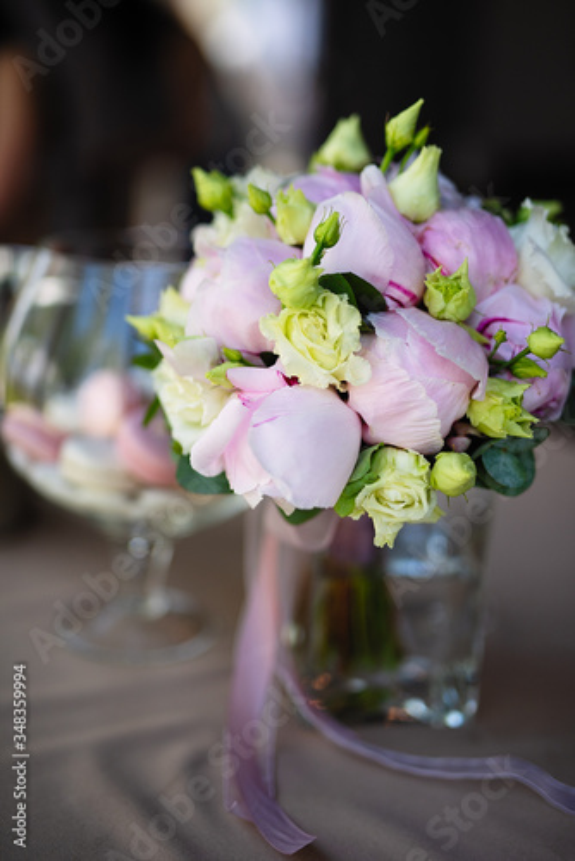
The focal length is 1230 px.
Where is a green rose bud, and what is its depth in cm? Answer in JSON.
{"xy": [319, 341], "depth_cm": 54.5}
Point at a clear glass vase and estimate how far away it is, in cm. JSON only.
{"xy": [393, 619], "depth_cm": 70.2}
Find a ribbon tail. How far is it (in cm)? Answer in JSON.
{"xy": [252, 713], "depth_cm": 68.8}
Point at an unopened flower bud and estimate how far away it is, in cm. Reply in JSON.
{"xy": [419, 186], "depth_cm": 59.1}
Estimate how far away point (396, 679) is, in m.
0.704
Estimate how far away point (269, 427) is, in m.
0.535
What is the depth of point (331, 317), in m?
0.541
